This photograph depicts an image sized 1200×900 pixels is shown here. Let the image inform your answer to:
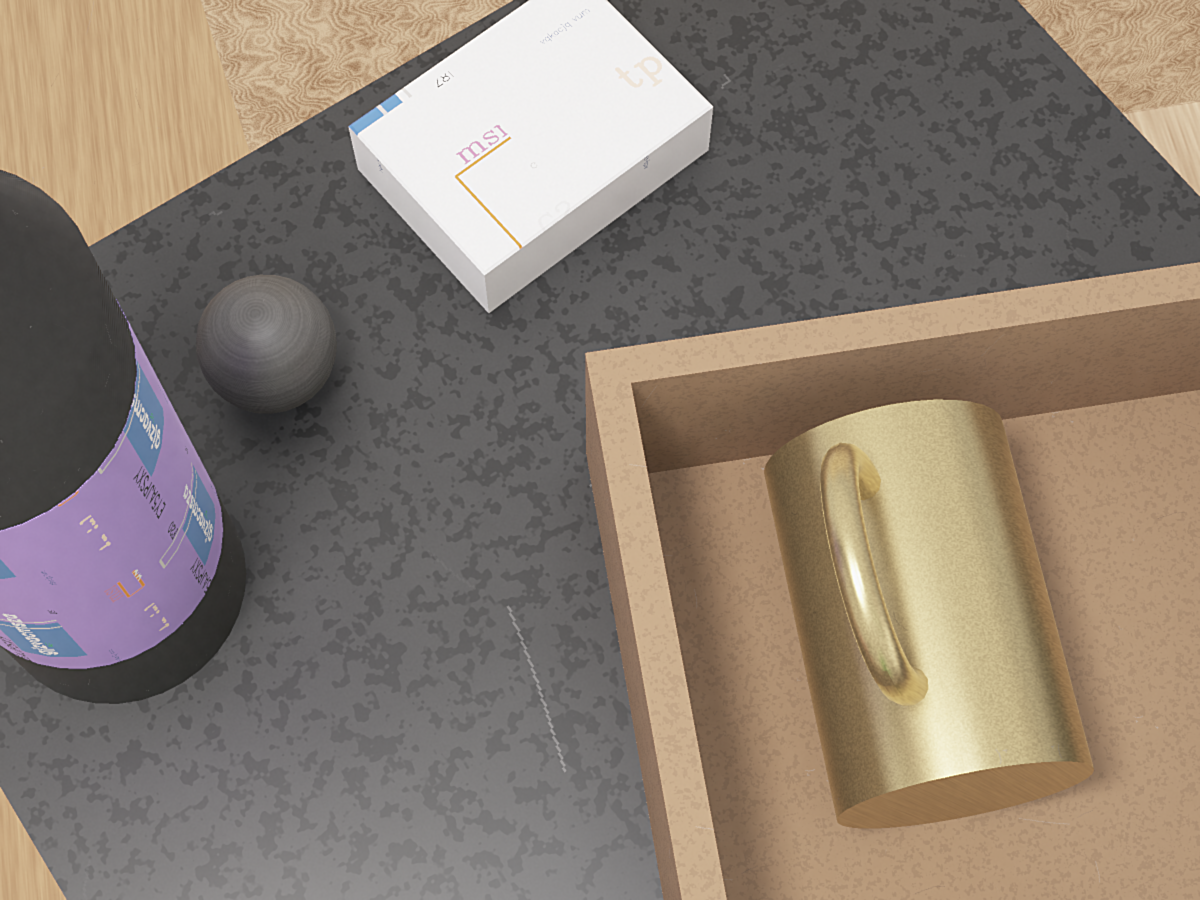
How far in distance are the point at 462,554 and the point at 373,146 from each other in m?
0.133

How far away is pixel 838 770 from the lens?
51.0 cm

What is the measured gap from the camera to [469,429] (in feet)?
1.963

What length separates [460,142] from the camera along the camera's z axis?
604 millimetres

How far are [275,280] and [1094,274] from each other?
0.263 meters

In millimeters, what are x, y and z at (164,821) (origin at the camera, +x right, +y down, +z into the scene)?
(-127, 108, 552)

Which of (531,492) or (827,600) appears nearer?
(827,600)

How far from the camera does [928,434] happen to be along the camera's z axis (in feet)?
1.704

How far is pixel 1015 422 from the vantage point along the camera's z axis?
0.597m

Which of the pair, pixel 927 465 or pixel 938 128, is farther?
pixel 938 128

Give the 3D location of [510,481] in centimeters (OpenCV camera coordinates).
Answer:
(-2.8, 1.0, 59.2)

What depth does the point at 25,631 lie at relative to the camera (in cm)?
49.5

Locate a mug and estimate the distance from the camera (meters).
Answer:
(949, 607), 0.500 meters

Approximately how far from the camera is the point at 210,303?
57.7cm

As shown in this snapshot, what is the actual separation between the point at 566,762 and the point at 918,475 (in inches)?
5.35

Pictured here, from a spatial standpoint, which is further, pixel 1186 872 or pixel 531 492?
pixel 531 492

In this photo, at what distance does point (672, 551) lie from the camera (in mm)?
580

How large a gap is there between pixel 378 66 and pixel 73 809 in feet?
1.847
